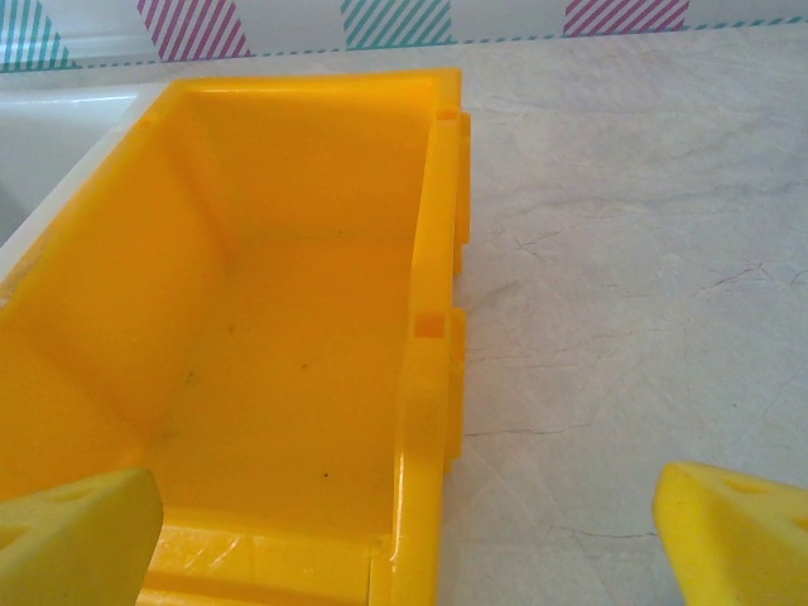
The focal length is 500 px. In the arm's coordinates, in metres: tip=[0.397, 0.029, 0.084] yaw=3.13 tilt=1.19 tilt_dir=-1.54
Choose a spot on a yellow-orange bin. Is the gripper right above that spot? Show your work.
Yellow-orange bin: at (231, 321)
Where the gripper would land: (408, 503)
Offset right in the image ≈ -0.081 m
Offset up in the image ≈ 0.103 m
Image right, in the arm's axes = (cos(yaw), sin(yaw)) = (cos(3.13), sin(3.13)) = (-1.000, 0.012)
Image up, in the arm's axes = (-sin(yaw), cos(yaw)) = (-0.012, -1.000)
Move = offset right × image right + offset up × image up = -0.081 × (-1.000, 0.012) + 0.103 × (-0.012, -1.000) = (0.080, -0.104) m
Target = tip + move = (0.397, 0.029) + (0.080, -0.104) = (0.477, -0.075) m
Length of the move = √(0.080² + (-0.104)²) = 0.131 m
Lined up (within 0.02 m)? 0.131 ≥ 0.02, so no
